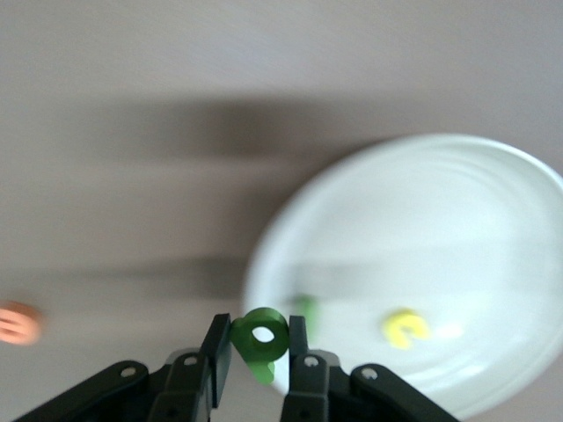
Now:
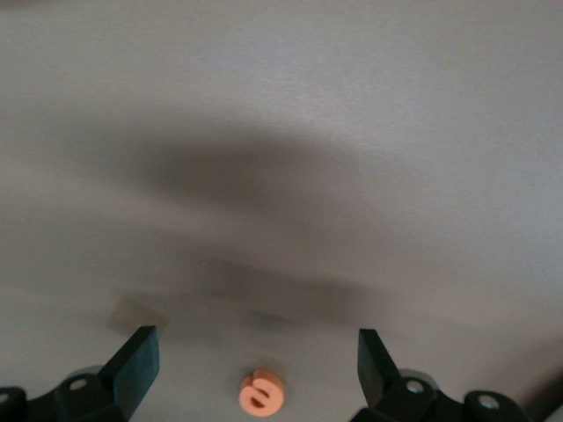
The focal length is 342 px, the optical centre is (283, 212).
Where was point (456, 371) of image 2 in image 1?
[178, 250]
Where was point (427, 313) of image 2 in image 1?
[115, 203]
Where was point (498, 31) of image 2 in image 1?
out of view
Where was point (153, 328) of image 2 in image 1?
on the gripper
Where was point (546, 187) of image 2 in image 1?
[147, 35]
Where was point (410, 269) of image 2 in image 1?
[71, 166]
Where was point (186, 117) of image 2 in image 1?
out of view
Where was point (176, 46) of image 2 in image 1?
out of view
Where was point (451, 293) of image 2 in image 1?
[125, 176]
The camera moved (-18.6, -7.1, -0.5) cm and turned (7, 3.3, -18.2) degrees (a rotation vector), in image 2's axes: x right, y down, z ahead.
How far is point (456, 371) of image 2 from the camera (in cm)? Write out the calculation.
Same point in image 1: (178, 250)
Lens distortion: small
Corrected for the turn = (178, 250) rotated by (-7, -3.3, 18.2) degrees = (141, 254)
Parallax in x = 141 - 456 = -315 px
Pixels from centre = 141 - 283 = -142 px
Depth = (focal length × move right - pixels from centre × move ahead) / parallax = (342 × (-18.6) - (-142) × (-0.5)) / (-315) = (-6361.2 - 71) / (-315) = -6432.2 / (-315) = 20.4 cm
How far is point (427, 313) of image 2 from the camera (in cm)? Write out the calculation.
Same point in image 1: (115, 203)
Lens distortion: small
Corrected for the turn = (115, 203) rotated by (-7, -3.3, 18.2) degrees = (96, 188)
Parallax in x = 96 - 427 = -331 px
Pixels from centre = 96 - 283 = -187 px
Depth = (focal length × move right - pixels from centre × move ahead) / parallax = (342 × (-18.6) - (-187) × (-0.5)) / (-331) = (-6361.2 - 93.5) / (-331) = -6454.7 / (-331) = 19.5 cm
